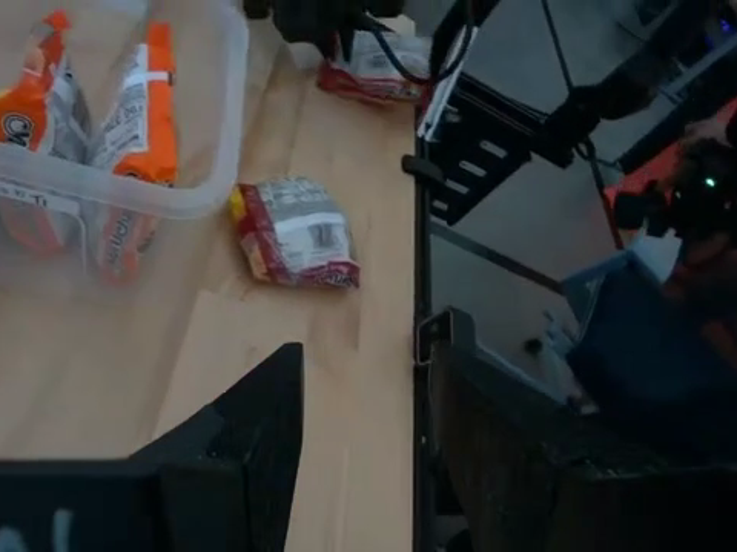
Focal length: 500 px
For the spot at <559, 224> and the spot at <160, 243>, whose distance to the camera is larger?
The spot at <559, 224>.
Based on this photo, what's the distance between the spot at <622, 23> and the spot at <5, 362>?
617 centimeters.
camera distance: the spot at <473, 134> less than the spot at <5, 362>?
No.
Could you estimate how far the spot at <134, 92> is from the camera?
27 centimeters.
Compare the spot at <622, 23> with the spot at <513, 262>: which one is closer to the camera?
The spot at <513, 262>.
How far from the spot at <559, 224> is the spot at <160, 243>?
273 centimeters.
